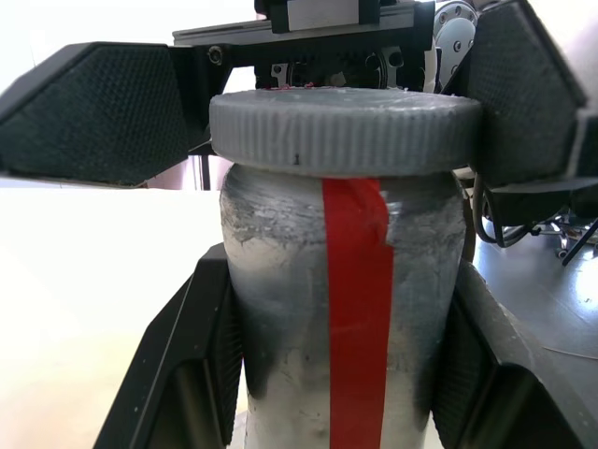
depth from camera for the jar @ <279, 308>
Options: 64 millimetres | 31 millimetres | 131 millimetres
64 millimetres

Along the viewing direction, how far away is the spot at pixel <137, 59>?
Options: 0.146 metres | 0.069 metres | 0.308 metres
0.069 metres

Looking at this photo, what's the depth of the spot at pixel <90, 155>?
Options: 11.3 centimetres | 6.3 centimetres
6.3 centimetres

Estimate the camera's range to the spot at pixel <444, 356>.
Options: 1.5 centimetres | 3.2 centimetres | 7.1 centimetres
7.1 centimetres

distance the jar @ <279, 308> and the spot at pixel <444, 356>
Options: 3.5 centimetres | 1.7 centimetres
3.5 centimetres

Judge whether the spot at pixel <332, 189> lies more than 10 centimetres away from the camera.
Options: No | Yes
No

